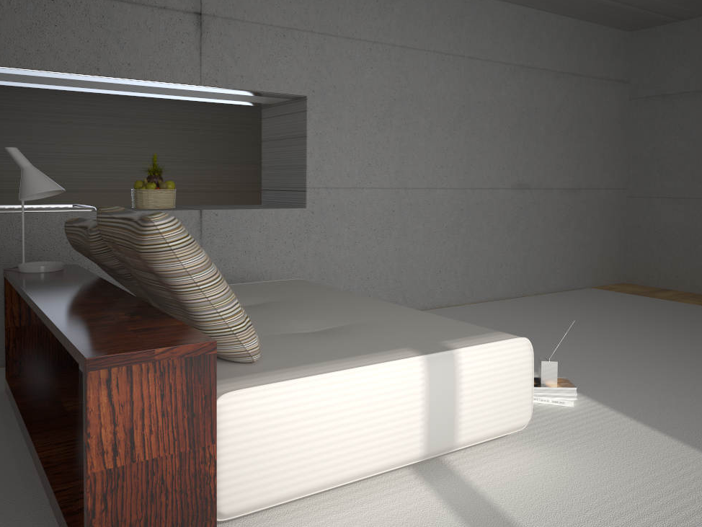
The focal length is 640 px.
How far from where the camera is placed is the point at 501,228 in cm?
678

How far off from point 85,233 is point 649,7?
629 centimetres

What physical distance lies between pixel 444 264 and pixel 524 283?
1219mm

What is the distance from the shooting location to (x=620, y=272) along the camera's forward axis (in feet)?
26.4

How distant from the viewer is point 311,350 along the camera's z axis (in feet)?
8.99

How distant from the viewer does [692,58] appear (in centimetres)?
714

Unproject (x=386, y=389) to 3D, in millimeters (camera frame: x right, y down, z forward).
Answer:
(139, 490, 2537)

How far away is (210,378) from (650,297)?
626 centimetres

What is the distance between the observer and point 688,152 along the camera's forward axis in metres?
7.28

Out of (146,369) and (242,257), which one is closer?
(146,369)

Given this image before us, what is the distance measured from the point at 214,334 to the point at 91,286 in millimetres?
1004

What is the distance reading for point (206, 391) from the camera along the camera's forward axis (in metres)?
2.08

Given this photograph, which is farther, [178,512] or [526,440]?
[526,440]

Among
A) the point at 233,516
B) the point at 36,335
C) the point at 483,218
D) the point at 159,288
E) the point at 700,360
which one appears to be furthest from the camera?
the point at 483,218

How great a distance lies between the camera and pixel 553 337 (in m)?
5.22

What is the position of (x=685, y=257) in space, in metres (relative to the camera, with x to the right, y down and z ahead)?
(3.89, -0.08, 7.43)

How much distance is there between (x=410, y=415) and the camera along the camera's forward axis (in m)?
2.62

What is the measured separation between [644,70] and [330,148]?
179 inches

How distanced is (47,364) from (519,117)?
5.12 meters

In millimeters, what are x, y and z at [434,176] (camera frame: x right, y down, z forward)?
(821, -853, 6185)

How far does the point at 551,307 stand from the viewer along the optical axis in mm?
6460

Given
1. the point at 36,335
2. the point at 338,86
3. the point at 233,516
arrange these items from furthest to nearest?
the point at 338,86 > the point at 36,335 > the point at 233,516

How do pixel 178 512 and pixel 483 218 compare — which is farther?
pixel 483 218
